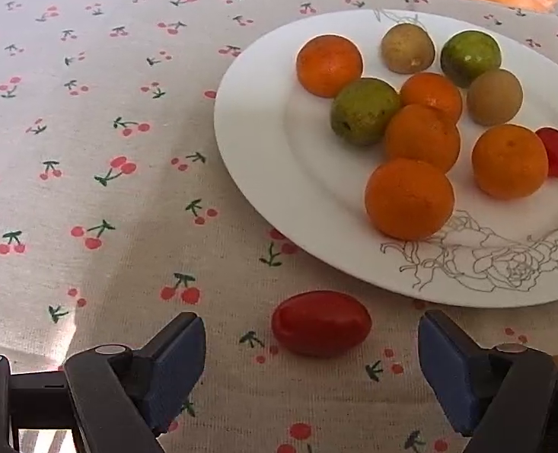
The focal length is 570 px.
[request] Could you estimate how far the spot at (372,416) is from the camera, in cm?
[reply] 16.8 cm
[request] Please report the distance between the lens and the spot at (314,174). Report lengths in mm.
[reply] 231 mm
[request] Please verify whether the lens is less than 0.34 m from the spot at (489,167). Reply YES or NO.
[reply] YES
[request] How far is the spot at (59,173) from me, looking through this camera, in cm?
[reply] 22.6 cm
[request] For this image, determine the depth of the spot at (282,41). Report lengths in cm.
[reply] 28.5 cm
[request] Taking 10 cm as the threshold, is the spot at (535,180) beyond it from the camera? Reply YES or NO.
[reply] YES
